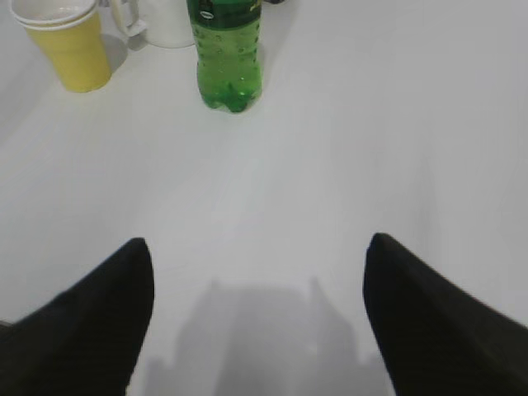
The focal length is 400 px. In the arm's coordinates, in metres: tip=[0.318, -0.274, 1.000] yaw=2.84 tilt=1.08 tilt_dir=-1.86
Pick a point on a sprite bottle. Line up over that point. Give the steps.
Sprite bottle: pixel (226, 25)
Where the gripper would land: (264, 386)
Offset right in the image ≈ -0.023 m
Offset up in the image ≈ 0.232 m
Image right, in the arm's axes = (cos(yaw), sin(yaw)) = (cos(2.84), sin(2.84)) = (-0.955, 0.297)
Image up, in the arm's axes = (-sin(yaw), cos(yaw)) = (-0.297, -0.955)
Move = offset right · image right + offset up · image up = -0.023 · (-0.955, 0.297) + 0.232 · (-0.297, -0.955) = (-0.047, -0.228) m
Goal = tip + move = (0.318, -0.274) + (-0.047, -0.228) = (0.271, -0.502) m
Distance to move = √((-0.047)² + (-0.228)²) = 0.233 m
Already lined up (within 0.02 m)? 0.233 ≥ 0.02, so no
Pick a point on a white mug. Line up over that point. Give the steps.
White mug: pixel (162, 21)
Where the gripper would land: (264, 386)
Offset right in the image ≈ -0.094 m
Offset up in the image ≈ 0.323 m
Image right, in the arm's axes = (cos(yaw), sin(yaw)) = (cos(2.84), sin(2.84)) = (-0.955, 0.297)
Image up, in the arm's axes = (-sin(yaw), cos(yaw)) = (-0.297, -0.955)
Move = offset right · image right + offset up · image up = -0.094 · (-0.955, 0.297) + 0.323 · (-0.297, -0.955) = (-0.006, -0.336) m
Goal = tip + move = (0.318, -0.274) + (-0.006, -0.336) = (0.312, -0.610) m
Distance to move = √((-0.006)² + (-0.336)²) = 0.336 m
Already lined up (within 0.02 m)? 0.336 ≥ 0.02, so no
